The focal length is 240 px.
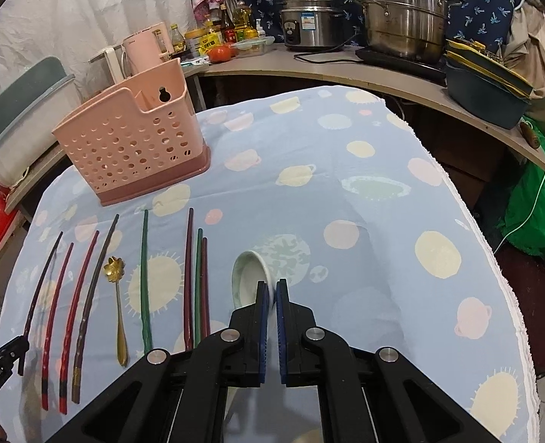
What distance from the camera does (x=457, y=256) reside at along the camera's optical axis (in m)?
0.16

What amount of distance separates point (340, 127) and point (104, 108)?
11.71 inches

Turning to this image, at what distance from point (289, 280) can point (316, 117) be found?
254mm

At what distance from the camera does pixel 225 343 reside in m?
0.07

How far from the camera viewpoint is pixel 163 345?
15.7cm

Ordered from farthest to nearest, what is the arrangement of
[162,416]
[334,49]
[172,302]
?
[334,49] > [172,302] > [162,416]

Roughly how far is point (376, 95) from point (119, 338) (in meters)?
0.62

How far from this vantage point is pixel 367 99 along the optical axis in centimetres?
34.5

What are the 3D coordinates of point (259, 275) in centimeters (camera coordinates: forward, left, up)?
(13.4, 0.7, -3.1)

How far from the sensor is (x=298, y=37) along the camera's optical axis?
0.69m

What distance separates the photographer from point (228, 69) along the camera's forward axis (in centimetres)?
66.6

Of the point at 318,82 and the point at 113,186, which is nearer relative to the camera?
the point at 113,186

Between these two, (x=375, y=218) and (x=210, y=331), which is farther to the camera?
(x=375, y=218)

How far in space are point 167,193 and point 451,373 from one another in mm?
339

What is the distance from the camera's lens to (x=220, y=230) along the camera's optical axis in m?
0.23

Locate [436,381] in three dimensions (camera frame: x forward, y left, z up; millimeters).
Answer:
(101, -110, -105)

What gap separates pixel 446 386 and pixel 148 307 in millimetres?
247

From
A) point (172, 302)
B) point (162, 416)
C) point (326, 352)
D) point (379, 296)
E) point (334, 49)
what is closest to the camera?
point (162, 416)

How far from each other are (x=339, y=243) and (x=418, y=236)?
0.07 meters

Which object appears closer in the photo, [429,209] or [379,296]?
[379,296]

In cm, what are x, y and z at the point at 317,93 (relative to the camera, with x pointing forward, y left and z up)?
(38.4, -8.2, 23.4)

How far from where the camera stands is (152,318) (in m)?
0.17

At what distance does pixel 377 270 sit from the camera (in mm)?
166
